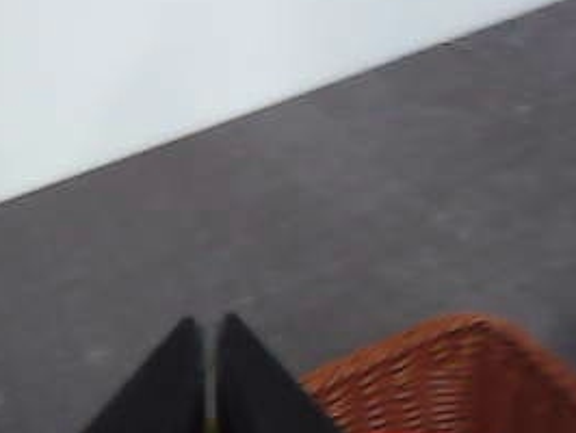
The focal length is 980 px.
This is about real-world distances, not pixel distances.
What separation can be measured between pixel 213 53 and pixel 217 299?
239 mm

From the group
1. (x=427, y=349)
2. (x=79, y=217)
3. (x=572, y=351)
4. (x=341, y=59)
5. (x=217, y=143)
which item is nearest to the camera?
(x=427, y=349)

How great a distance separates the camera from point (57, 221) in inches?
30.00

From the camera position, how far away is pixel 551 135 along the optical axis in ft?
2.603

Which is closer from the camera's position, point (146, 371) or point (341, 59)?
point (146, 371)

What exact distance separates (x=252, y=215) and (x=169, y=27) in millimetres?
170

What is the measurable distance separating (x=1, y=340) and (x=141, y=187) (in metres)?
0.182

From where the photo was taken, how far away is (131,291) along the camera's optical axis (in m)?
0.690

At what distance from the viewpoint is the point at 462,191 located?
747 millimetres

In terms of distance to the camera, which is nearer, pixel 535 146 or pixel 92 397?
pixel 92 397

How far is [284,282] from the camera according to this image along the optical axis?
2.246 feet

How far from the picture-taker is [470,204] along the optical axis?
735 millimetres

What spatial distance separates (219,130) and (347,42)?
14.5 centimetres

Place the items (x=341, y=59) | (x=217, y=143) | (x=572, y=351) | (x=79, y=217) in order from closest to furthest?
(x=572, y=351) < (x=79, y=217) < (x=217, y=143) < (x=341, y=59)

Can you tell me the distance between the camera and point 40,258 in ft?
2.385

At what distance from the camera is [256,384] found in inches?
4.06

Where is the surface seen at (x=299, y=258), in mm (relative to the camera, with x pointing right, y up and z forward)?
(8, -29, 702)

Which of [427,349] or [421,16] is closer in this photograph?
[427,349]

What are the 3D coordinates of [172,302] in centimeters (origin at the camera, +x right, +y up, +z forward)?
(-7.9, -5.8, 67.8)

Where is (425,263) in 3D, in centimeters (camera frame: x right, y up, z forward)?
(9.3, -3.1, 68.9)

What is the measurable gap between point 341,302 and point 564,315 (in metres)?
0.138

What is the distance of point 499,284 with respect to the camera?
66.6 cm

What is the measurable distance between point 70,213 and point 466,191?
30.5 cm
